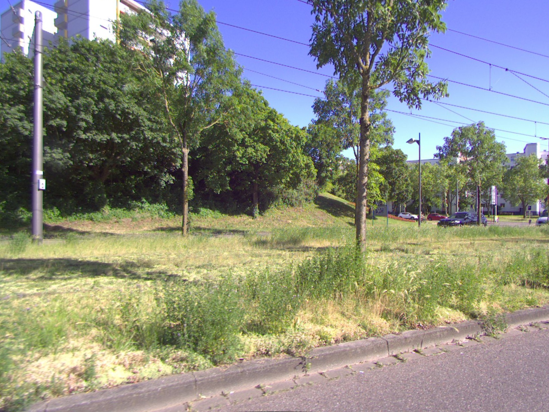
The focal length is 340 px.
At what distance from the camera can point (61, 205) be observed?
2350cm

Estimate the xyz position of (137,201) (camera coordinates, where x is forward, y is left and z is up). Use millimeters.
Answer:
(27402, 11067, 330)

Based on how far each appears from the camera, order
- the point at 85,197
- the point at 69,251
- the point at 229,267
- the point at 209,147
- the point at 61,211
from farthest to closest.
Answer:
the point at 209,147 > the point at 85,197 > the point at 61,211 > the point at 69,251 > the point at 229,267

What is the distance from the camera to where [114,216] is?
25.0 meters

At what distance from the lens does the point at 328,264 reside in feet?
15.6

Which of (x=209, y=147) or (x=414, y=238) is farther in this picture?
(x=209, y=147)

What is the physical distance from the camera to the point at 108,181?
28.5 metres

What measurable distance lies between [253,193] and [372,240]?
1741 centimetres

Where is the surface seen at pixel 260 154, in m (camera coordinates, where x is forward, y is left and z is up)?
(30.42, 1.26, 4.42)

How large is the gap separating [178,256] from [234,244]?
12.2 feet

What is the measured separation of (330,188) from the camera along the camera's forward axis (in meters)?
51.6

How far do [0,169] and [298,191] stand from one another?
83.4 feet

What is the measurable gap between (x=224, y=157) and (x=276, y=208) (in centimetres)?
705

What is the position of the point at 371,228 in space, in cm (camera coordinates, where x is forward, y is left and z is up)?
(1507, -433, -97)

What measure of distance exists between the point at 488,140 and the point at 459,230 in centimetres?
1131

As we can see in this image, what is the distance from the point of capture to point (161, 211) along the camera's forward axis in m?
26.8

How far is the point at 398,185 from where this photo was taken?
126 ft

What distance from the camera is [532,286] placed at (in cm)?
548

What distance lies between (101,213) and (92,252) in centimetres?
1622

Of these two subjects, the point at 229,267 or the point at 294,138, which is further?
the point at 294,138

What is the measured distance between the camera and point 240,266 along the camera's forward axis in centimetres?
780

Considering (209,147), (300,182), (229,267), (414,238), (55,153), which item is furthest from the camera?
(300,182)

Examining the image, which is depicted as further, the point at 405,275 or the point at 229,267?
the point at 229,267
